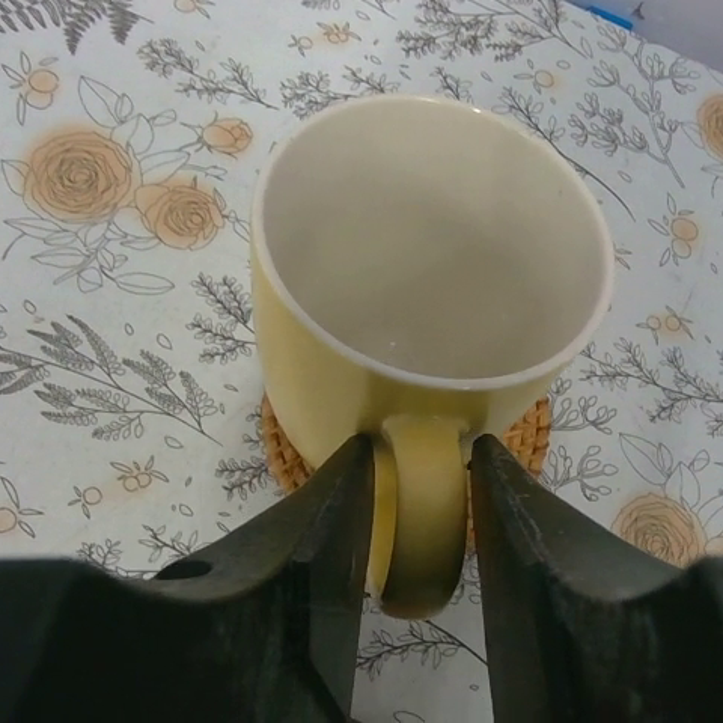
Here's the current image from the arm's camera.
- Is the handle narrow enough for the robot's fingers, which open to 0.8 centimetres?
- No
- Judging by depth from the camera, is the handle farther or closer than the cream mug?
- Closer
- Say whether the handle appears up or down from the cream mug in the image.
- Down
